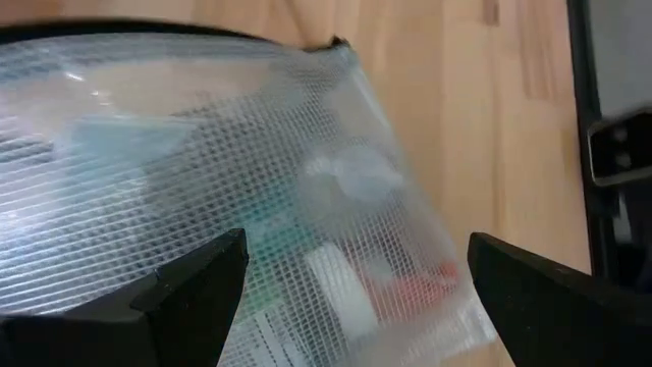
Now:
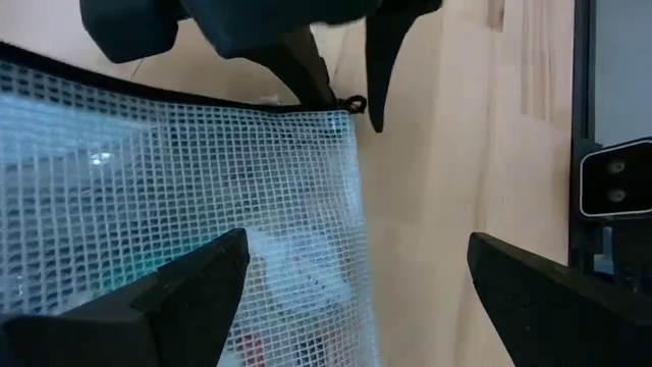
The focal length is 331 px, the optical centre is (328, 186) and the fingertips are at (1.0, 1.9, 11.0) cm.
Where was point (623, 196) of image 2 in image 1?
[630, 162]
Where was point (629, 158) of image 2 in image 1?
[629, 126]
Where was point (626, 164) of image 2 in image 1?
[628, 132]
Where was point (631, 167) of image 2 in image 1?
[632, 135]
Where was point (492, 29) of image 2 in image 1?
[489, 25]
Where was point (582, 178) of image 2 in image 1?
[590, 150]
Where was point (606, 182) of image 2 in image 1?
[613, 150]
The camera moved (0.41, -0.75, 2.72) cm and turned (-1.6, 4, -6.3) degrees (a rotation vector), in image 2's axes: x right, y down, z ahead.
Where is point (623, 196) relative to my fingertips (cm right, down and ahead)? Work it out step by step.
Match in image 1: (630, 162)
Lens distortion: small
Without the rotation = (630, 162) rotated by (1.6, -4, 6.3) degrees = (592, 185)
Disparity in x = 592 - 623 = -31 px
Pixels from centre = 592 - 328 = 264 px
Depth = (focal length · move right - pixels from centre · move ahead) / disparity = (331 · 0.41 - 264 · 2.72) / (-31) = (135.71 - 718.08) / (-31) = -582.37 / (-31) = 18.8 cm
Right of the camera ≈ 17.0 cm
Down from the camera ≈ 0.5 cm
From the fingertips = (right, down, depth) - fingertips = (17.0, 0.5, 18.8) - (1.0, 1.9, 11.0) = (16.0, -1.4, 7.8) cm
Between the fingers? no
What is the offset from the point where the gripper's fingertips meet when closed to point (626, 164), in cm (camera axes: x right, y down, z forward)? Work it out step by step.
Match in image 1: (628, 132)
Lens distortion: small
Without the rotation = (628, 132) rotated by (1.6, -4, 6.3) degrees = (594, 156)
Disparity in x = 594 - 626 = -32 px
Pixels from centre = 594 - 328 = 266 px
Depth = (focal length · move right - pixels from centre · move ahead) / disparity = (331 · 0.41 - 266 · 2.72) / (-32) = (135.71 - 723.52) / (-32) = -587.81 / (-32) = 18.4 cm
Right of the camera ≈ 16.8 cm
Down from the camera ≈ -1.3 cm
From the fingertips = (right, down, depth) - fingertips = (16.8, -1.3, 18.4) - (1.0, 1.9, 11.0) = (15.8, -3.2, 7.4) cm
Between the fingers? no
